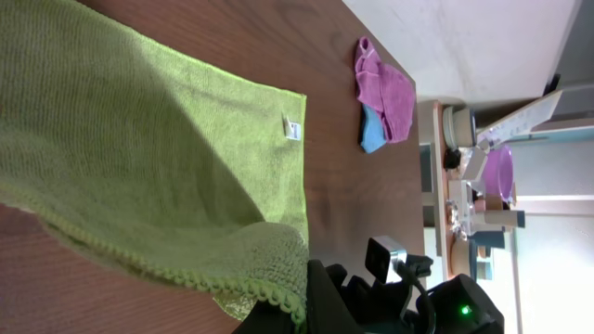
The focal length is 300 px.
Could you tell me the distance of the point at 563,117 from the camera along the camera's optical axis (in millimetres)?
1777

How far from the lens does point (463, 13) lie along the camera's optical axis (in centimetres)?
63.1

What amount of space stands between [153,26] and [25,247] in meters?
0.171

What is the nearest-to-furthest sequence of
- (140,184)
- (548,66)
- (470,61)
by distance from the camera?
(140,184) < (470,61) < (548,66)

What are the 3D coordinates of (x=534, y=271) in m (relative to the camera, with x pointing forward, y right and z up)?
(2.192, 1.724, -0.764)

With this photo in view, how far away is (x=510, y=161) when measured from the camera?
169.4 cm

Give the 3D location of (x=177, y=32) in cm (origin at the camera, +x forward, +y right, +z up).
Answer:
(24.8, -10.1, 11.2)

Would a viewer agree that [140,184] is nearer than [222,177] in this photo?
Yes

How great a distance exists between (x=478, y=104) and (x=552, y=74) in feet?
0.941

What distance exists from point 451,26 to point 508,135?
1073 mm

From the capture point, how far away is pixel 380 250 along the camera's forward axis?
0.332 meters

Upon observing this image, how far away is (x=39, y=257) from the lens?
166mm

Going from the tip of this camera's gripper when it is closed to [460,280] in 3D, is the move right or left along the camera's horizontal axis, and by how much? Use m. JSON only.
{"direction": "right", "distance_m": 0.189}

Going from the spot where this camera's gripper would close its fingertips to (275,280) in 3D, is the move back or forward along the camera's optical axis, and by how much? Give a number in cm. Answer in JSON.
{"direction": "back", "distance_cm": 1.9}

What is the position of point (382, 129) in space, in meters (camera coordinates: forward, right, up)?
(0.589, 0.163, 0.074)

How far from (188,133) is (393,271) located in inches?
9.73

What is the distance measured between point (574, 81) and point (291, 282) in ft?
4.779

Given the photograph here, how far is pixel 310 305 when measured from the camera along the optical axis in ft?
0.219

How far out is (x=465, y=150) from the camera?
1.300m

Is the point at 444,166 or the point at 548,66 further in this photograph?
the point at 444,166

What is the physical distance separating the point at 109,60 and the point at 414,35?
26.75 inches

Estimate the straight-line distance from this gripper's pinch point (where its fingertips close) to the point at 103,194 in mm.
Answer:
157

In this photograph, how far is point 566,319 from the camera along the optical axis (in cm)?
206.6

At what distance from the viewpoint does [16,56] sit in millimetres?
163

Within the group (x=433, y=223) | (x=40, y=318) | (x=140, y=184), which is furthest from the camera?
(x=433, y=223)

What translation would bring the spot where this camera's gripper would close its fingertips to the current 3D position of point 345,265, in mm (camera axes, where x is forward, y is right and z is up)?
(378, 73, -121)

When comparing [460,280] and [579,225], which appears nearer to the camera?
[460,280]
